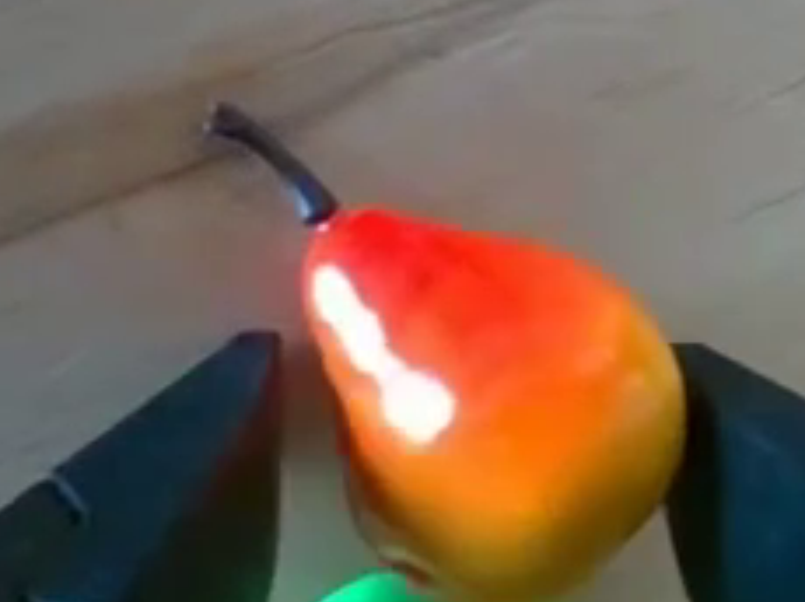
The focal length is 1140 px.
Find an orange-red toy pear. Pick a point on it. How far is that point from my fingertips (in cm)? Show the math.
Where the fingertips would meet: at (462, 397), depth ~ 11.0 cm
Orange-red toy pear: at (502, 365), depth ~ 8.7 cm
Forward = object depth - fingertip depth = 8.7 - 11.0 = -2.3 cm
Right of the fingertips ~ 0.1 cm
Down from the fingertips ~ -0.6 cm
Distance = sqrt(forward**2 + right**2 + down**2) = sqrt((-2.3)**2 + 0.1**2 + (-0.6)**2) = 2.4 cm
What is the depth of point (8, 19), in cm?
9.7
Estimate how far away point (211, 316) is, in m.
0.104
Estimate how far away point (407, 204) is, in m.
0.107
